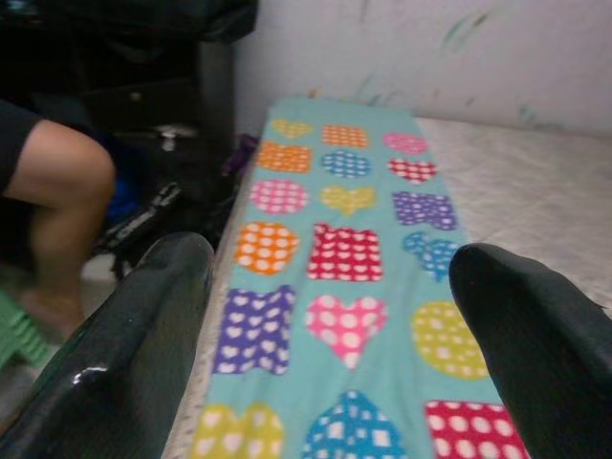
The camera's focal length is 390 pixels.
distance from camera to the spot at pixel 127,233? The depth of the spot at pixel 127,233 is 1.149 m.
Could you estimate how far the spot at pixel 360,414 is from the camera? From where the picture was taken, the spot at pixel 360,414 is about 0.467 m away.
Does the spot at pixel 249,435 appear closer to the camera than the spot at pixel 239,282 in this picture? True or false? True.
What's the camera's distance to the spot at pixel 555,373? The spot at pixel 555,373 has a depth from the camera of 0.065 m.
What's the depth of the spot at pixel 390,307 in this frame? The depth of the spot at pixel 390,307 is 0.614 m.
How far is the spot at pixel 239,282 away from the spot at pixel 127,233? The 3D distance between the spot at pixel 239,282 and the spot at pixel 127,233 comes to 0.681 m.
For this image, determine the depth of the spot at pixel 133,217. The camera is separated from the spot at pixel 133,217 by 1.192 m.
